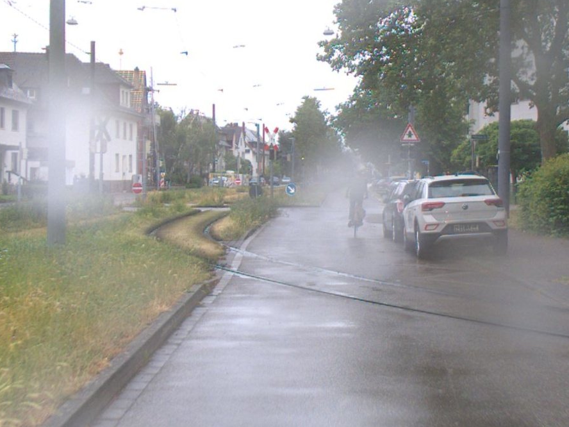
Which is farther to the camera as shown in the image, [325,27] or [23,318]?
[325,27]

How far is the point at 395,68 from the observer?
141 ft

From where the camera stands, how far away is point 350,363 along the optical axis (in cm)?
828

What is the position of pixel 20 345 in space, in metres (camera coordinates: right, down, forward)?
(-1.66, 0.79, 6.64)

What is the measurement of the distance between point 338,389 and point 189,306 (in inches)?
166

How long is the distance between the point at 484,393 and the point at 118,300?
3.85 metres

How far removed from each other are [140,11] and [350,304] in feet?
52.2

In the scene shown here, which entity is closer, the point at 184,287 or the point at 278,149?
the point at 184,287

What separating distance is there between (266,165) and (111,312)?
47065mm

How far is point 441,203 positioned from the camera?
19740 millimetres

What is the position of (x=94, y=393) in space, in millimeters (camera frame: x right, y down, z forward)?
(-1220, 1102, 6774)

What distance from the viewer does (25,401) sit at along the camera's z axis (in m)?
5.83

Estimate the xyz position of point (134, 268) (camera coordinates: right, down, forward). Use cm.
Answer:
(-191, 68, 1342)

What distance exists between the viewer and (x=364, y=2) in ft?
144

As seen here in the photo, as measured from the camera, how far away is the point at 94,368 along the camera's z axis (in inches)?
295

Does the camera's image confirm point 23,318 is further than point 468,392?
Yes

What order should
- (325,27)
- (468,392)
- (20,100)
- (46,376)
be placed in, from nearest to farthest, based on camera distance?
(46,376)
(468,392)
(325,27)
(20,100)

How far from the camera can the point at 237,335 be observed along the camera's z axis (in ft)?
32.9

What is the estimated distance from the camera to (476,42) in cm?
3811

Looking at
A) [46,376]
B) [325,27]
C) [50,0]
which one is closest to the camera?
[46,376]

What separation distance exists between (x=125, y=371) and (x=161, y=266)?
6001mm

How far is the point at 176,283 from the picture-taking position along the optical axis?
1259 cm

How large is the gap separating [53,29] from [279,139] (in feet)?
129
